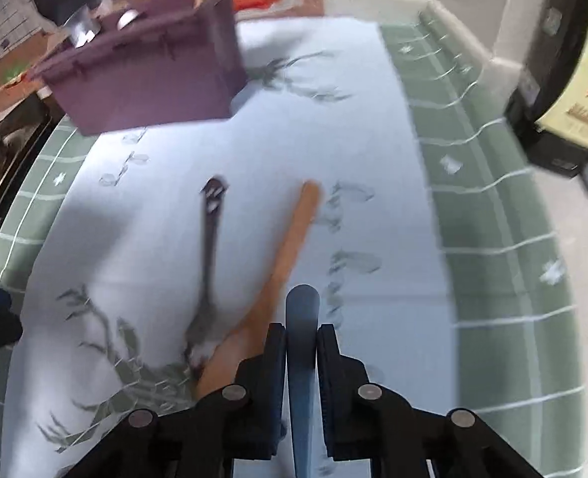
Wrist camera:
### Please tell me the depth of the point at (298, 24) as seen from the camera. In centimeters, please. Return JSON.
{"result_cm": 34.0}

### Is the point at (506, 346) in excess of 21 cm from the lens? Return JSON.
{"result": false}

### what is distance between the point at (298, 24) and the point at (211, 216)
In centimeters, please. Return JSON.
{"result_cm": 31.7}

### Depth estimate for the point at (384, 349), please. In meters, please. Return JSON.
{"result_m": 0.142}

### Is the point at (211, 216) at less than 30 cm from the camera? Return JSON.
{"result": true}

